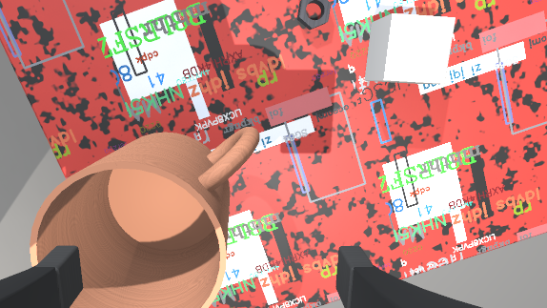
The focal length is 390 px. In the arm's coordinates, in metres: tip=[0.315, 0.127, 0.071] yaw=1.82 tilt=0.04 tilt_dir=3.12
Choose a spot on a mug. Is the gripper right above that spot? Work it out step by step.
Mug: pixel (146, 233)
Where the gripper would land: (216, 221)
Error right in the picture ≈ -0.057 m
Error up in the picture ≈ -0.047 m
Picture right, in the arm's axes = (cos(yaw), sin(yaw)) = (cos(1.82), sin(1.82)) = (-0.247, 0.969)
Picture up, in the arm's axes = (-sin(yaw), cos(yaw)) = (-0.969, -0.247)
Move = error right · picture right + error up · picture up = -0.057 · (-0.247, 0.969) + (-0.047) · (-0.969, -0.247) = (0.060, -0.044) m
New position = tip + move = (0.315, 0.127) + (0.060, -0.044) = (0.375, 0.083) m
Length of the move = √(0.060² + (-0.044)²) = 0.074 m
Lined up (within 0.02 m)? 0.074 ≥ 0.02, so no
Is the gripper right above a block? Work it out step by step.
Block: pixel (410, 49)
Where the gripper would land: (216, 221)
Error right in the picture ≈ 0.113 m
Error up in the picture ≈ 0.083 m
Picture right, in the arm's axes = (cos(yaw), sin(yaw)) = (cos(1.82), sin(1.82)) = (-0.247, 0.969)
Picture up, in the arm's axes = (-sin(yaw), cos(yaw)) = (-0.969, -0.247)
Move = error right · picture right + error up · picture up = 0.113 · (-0.247, 0.969) + 0.083 · (-0.969, -0.247) = (-0.108, 0.089) m
New position = tip + move = (0.315, 0.127) + (-0.108, 0.089) = (0.207, 0.216) m
Length of the move = √((-0.108)² + 0.089²) = 0.140 m
Lined up (within 0.02 m)? 0.140 ≥ 0.02, so no
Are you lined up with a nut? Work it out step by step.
Nut: pixel (322, 6)
Where the gripper would land: (216, 221)
Error right in the picture ≈ 0.065 m
Error up in the picture ≈ 0.111 m
Picture right, in the arm's axes = (cos(yaw), sin(yaw)) = (cos(1.82), sin(1.82)) = (-0.247, 0.969)
Picture up, in the arm's axes = (-sin(yaw), cos(yaw)) = (-0.969, -0.247)
Move = error right · picture right + error up · picture up = 0.065 · (-0.247, 0.969) + 0.111 · (-0.969, -0.247) = (-0.124, 0.036) m
New position = tip + move = (0.315, 0.127) + (-0.124, 0.036) = (0.191, 0.163) m
Length of the move = √((-0.124)² + 0.036²) = 0.129 m
Lined up (within 0.02 m)? 0.129 ≥ 0.02, so no
